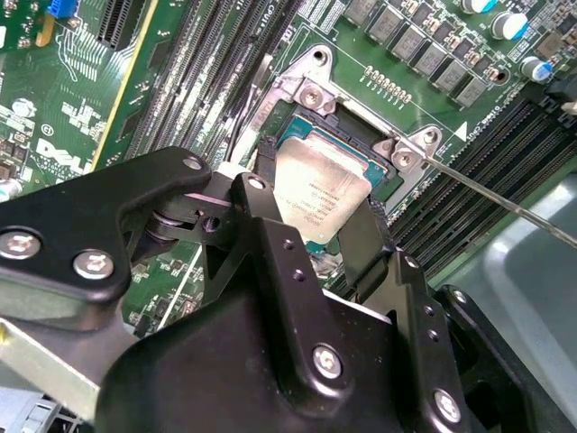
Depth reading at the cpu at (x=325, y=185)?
0.15 m.
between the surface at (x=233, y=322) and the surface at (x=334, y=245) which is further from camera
The surface at (x=334, y=245).
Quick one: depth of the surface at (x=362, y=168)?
0.15 m.
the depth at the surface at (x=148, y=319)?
0.22 m.
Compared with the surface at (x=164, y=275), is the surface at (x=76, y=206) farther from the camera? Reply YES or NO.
NO.
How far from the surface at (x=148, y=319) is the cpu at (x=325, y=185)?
0.14 m.
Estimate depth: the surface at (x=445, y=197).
0.16 m.
